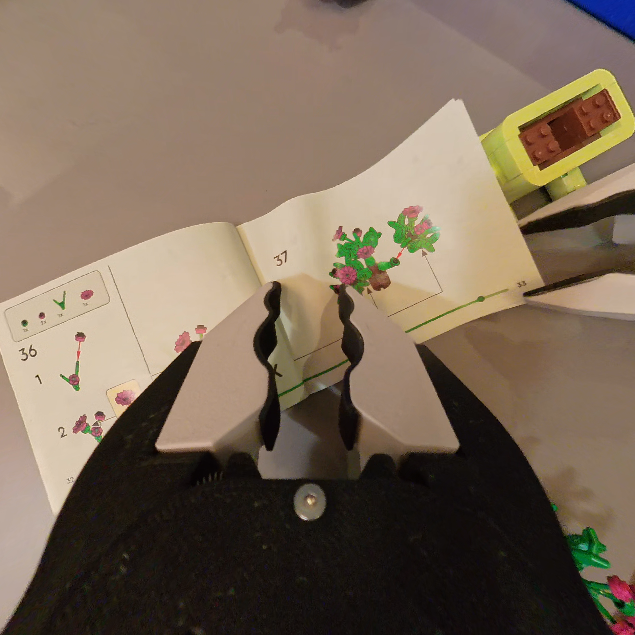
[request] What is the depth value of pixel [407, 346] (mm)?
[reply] I'd say 94 millimetres.
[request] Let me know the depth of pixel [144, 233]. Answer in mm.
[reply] Its depth is about 152 millimetres.
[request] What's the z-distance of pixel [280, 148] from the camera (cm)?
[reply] About 16.3 centimetres.
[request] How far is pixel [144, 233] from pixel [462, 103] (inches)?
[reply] Estimated: 8.0 inches.
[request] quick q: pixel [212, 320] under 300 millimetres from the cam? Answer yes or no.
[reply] Yes.
